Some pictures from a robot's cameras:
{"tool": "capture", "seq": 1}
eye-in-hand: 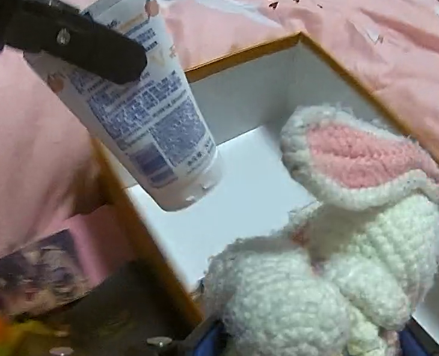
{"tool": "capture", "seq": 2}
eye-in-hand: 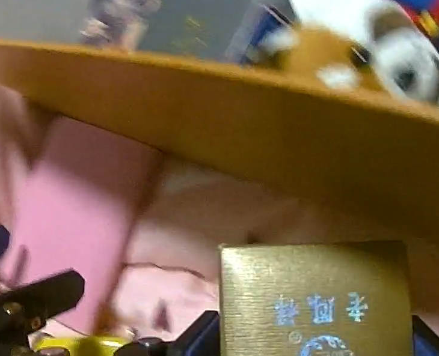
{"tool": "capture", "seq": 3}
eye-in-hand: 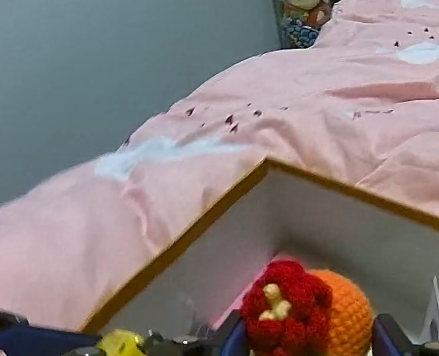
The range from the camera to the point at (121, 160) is 21.5 inches.
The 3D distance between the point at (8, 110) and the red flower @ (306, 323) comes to 52.7 inches.
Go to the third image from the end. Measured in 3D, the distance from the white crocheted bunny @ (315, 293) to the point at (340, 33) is 20.7 inches.
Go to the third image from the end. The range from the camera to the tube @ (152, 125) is 7.8 inches.
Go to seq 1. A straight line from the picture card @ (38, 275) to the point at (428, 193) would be 12.2 inches long.
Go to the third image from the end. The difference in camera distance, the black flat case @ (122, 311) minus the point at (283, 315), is 8.7 inches.
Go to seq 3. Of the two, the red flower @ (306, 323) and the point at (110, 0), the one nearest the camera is the red flower @ (306, 323).
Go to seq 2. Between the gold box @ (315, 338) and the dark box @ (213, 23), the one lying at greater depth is the dark box.
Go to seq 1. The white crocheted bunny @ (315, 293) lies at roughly 4.0 inches from the camera.
